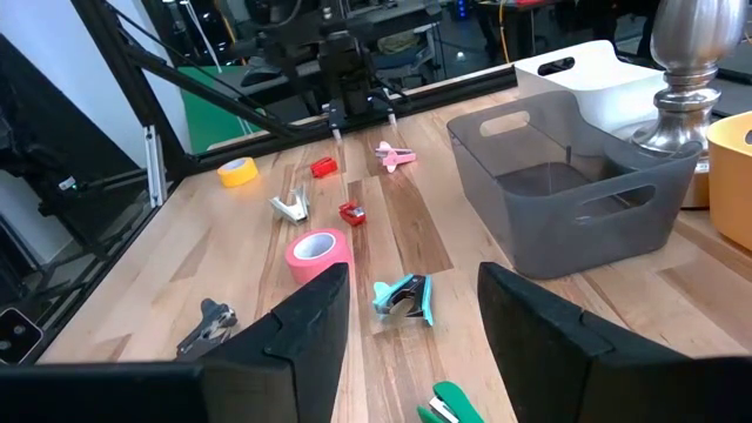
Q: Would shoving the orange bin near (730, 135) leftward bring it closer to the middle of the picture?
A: yes
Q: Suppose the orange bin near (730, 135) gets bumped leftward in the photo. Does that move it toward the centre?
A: yes
